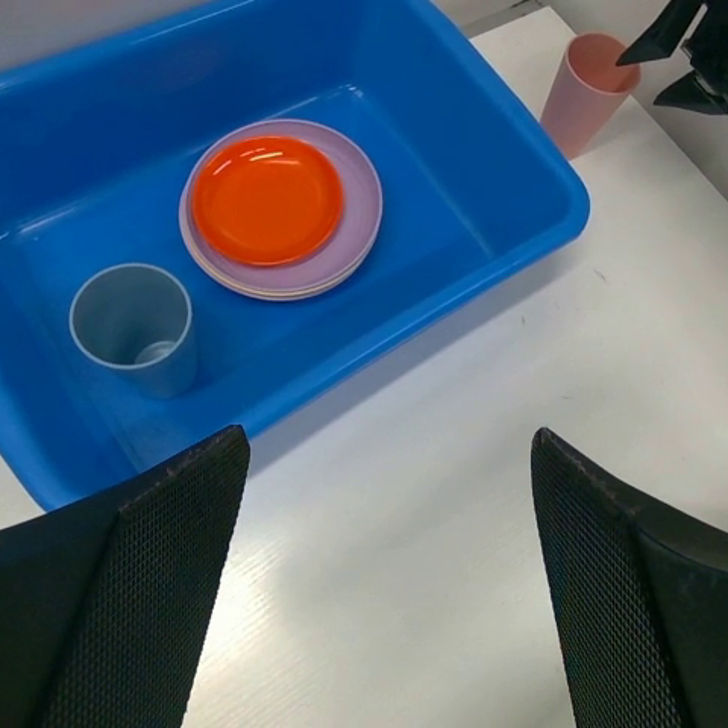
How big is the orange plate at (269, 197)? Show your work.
Physical span: about 15.0 cm
Edge pixels: (193, 201), (343, 201)
Span in the image = 343 - 193 = 150 px
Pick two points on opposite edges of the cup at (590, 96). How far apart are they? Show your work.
Physical span: about 7.6 cm
Edge pixels: (558, 69), (611, 114)
Span in the image = sqrt((611 - 558)^2 + (114 - 69)^2) = 70 px
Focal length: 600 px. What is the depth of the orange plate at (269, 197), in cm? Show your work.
Distance from the camera = focal length * physical span / span in the image = 600 * 15.0 / 150 = 60.0 cm
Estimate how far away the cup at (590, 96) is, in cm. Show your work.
Distance from the camera = focal length * physical span / span in the image = 600 * 7.6 / 70 = 65.1 cm
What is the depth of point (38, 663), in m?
0.067
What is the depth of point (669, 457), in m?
0.635
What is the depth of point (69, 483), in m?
0.403
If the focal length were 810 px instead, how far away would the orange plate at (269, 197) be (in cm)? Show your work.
Distance from the camera = focal length * physical span / span in the image = 810 * 15.0 / 150 = 81.0 cm
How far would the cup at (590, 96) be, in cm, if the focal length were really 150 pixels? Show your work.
Distance from the camera = focal length * physical span / span in the image = 150 * 7.6 / 70 = 16.3 cm
